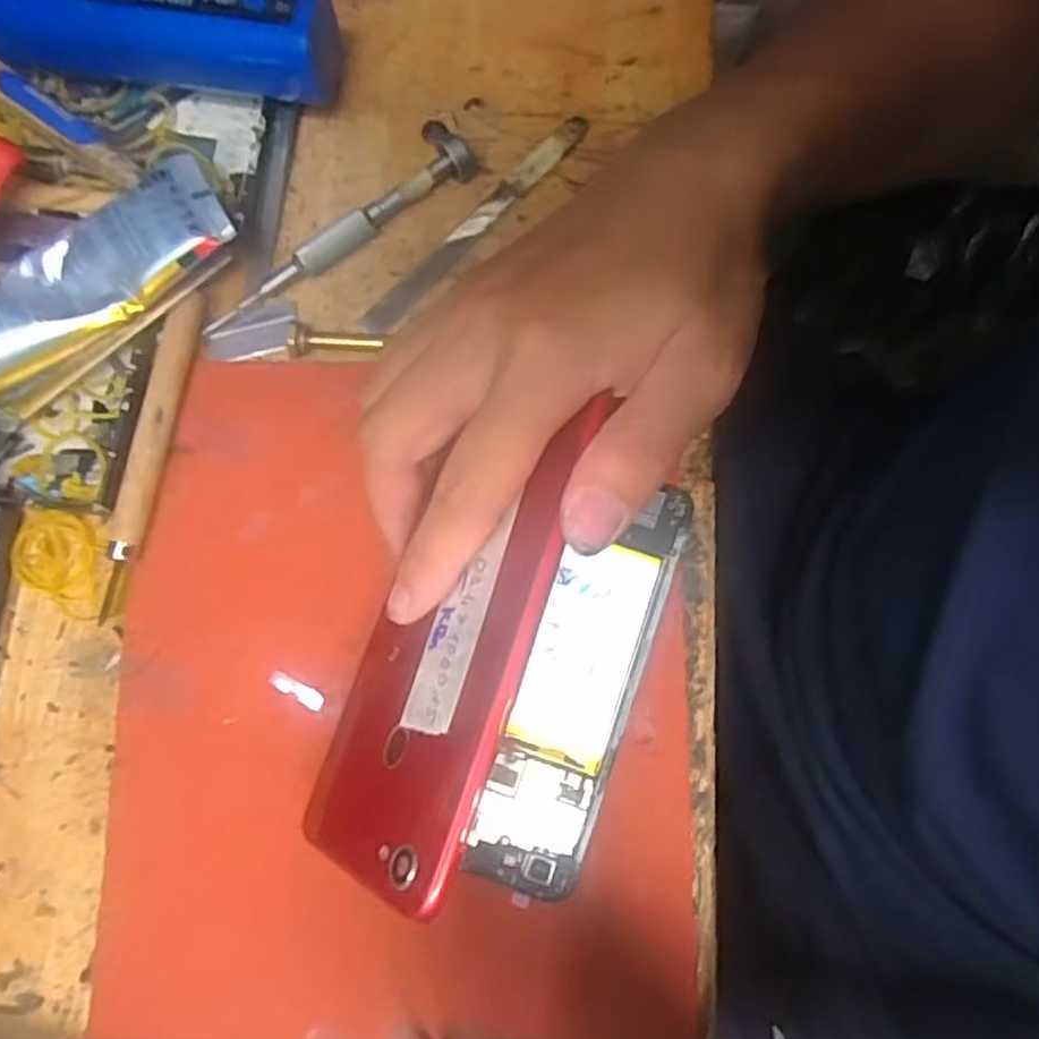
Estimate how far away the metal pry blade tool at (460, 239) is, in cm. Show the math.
Edges: (368, 332), (583, 117)
Actual size parallel to the image plane ≈ 12.4 cm
Apparent size = √((583 − 368)² + (332 − 117)²) = 304 px
Focal length ≈ 780 px
Distance from the camera = focal length × actual size ÷ apparent size = 780 × 12.4 ÷ 304 = 31.8 cm
